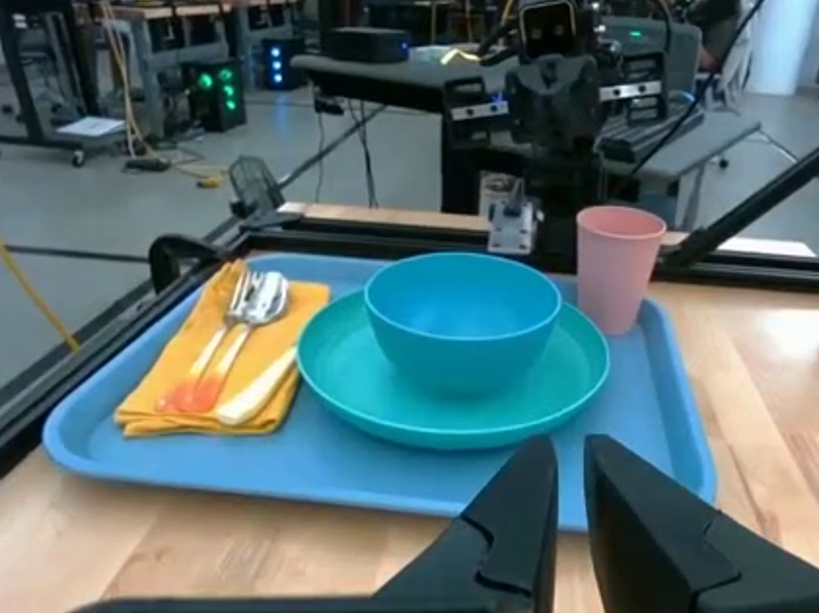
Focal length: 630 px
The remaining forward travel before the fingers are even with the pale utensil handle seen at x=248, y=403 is 311 millimetres.
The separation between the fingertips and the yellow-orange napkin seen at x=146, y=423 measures 417 millimetres.
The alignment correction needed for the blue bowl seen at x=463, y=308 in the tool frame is 46 millimetres left and 96 millimetres down.
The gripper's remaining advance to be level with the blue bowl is 413 millimetres.
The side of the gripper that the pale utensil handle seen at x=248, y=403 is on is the left.
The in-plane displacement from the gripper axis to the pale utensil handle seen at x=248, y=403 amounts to 195 millimetres left and 137 millimetres down.
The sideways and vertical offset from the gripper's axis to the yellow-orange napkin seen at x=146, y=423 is 260 millimetres left and 143 millimetres down.
